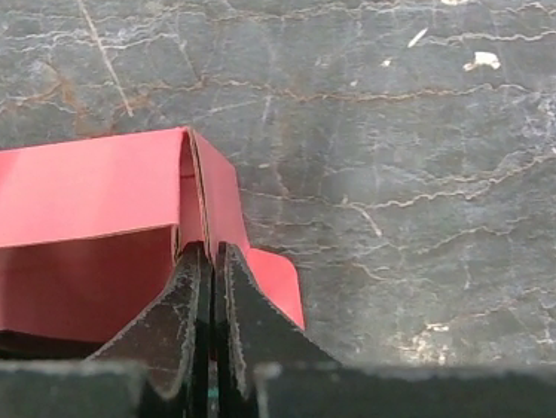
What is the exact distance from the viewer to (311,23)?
7.95 inches

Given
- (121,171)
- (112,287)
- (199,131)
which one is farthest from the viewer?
(199,131)

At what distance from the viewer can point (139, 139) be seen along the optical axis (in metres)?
0.123

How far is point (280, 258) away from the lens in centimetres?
19.6

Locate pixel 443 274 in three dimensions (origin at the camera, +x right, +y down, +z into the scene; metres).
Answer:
(0.053, 0.021, 0.193)

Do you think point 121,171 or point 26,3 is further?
point 26,3

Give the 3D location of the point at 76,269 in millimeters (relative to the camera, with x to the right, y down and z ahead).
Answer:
(-65, 20, 184)

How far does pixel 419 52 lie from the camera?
0.198 meters

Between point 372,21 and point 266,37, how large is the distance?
0.036 m

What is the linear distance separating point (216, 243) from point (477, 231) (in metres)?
0.095

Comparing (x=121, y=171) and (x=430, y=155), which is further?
(x=430, y=155)

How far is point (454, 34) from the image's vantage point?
19.7cm

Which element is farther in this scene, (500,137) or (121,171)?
(500,137)

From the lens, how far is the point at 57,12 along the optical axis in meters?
0.211

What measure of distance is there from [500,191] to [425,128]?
31 mm

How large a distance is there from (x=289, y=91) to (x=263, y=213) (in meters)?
0.043

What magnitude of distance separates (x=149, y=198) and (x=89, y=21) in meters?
0.123

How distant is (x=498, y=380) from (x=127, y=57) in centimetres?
19.6

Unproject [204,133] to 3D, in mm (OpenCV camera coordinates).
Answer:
(-26, -27, 203)

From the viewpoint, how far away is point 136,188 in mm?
118

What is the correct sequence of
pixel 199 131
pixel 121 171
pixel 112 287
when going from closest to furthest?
1. pixel 121 171
2. pixel 112 287
3. pixel 199 131

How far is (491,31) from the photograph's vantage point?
0.644 feet

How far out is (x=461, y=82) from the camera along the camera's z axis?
0.196 meters
